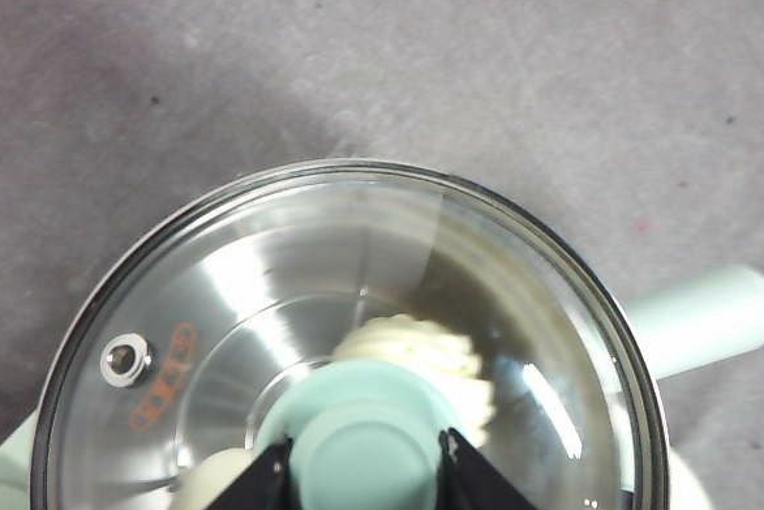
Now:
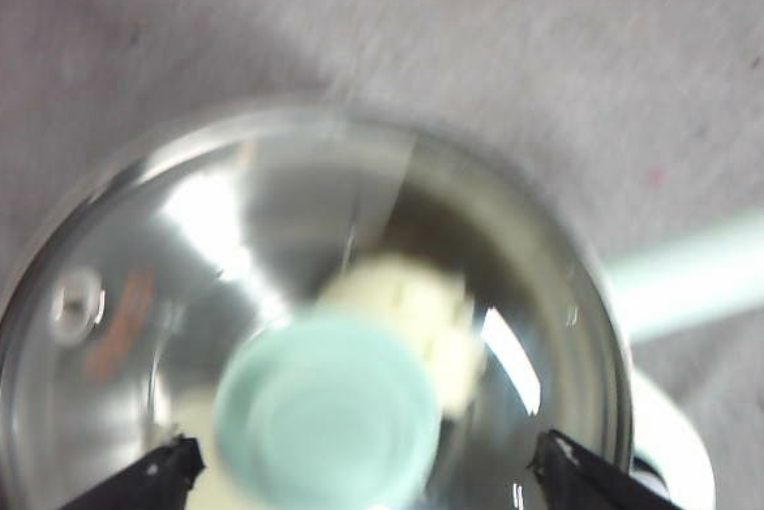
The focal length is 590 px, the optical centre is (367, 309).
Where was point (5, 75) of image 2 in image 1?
[33, 133]
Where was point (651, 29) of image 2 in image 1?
[633, 91]
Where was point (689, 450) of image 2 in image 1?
[684, 486]
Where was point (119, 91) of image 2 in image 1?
[140, 149]
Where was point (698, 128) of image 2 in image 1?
[680, 181]
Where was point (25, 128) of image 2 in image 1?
[50, 183]
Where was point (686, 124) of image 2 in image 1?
[669, 178]
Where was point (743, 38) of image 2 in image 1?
[719, 98]
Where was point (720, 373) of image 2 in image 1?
[711, 412]
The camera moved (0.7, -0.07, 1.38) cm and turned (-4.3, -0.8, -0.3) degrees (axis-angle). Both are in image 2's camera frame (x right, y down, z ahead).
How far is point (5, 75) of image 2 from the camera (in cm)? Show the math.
Match in image 1: (33, 133)
Lens distortion: small
With the camera's turn undone = (33, 133) rotated by (4.3, 0.8, 0.3) degrees = (36, 83)
Shift in x = 36 - 5 = 31 px
Pixels from centre = 36 - 367 = -331 px
Depth = (focal length * move right - pixels from centre * move ahead) / shift = (590 * 0.7 - (-331) * 1.38) / 31 = (413 - (-456.78)) / 31 = 869.78 / 31 = 28.1 cm
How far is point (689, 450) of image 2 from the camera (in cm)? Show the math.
Match in image 1: (684, 486)
Lens distortion: small
With the camera's turn undone = (684, 486) rotated by (4.3, 0.8, 0.3) degrees = (688, 441)
Shift in y = 441 - 450 = -9 px, too small to triangulate
Depth: about 24.7 cm
